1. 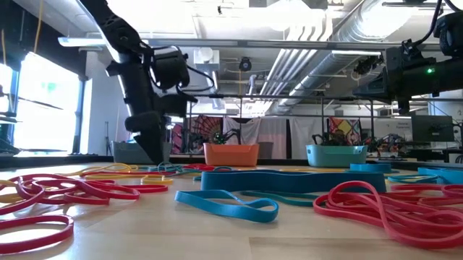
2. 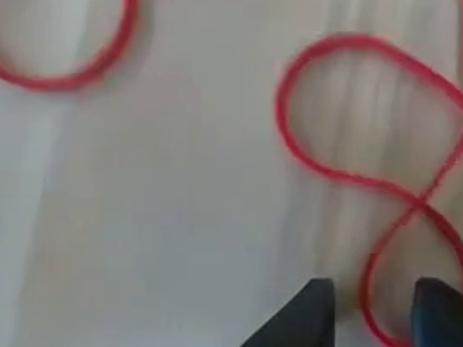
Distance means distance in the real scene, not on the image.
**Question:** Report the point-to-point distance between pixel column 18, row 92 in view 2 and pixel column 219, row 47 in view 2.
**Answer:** 4.1cm

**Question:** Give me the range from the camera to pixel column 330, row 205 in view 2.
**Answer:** 11.0cm

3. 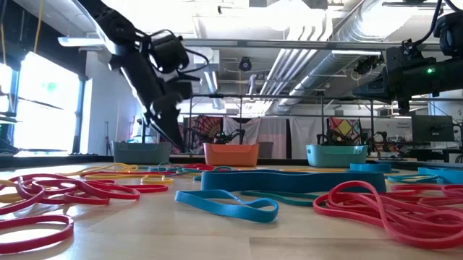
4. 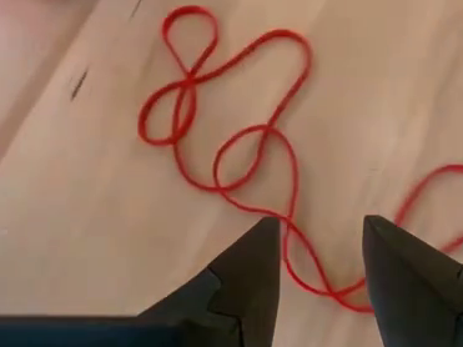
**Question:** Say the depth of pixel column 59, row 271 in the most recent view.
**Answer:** 16.5cm

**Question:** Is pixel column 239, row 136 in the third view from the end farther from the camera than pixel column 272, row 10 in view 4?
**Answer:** nope

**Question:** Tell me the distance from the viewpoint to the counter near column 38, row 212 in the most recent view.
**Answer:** 16.9cm

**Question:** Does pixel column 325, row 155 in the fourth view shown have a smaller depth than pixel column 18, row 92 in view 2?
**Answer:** nope

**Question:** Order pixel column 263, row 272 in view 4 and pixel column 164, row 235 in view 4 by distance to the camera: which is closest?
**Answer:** pixel column 263, row 272 in view 4

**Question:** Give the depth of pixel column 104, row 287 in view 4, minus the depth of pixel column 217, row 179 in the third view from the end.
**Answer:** 4.7cm

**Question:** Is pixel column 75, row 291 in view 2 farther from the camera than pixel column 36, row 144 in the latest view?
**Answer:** nope

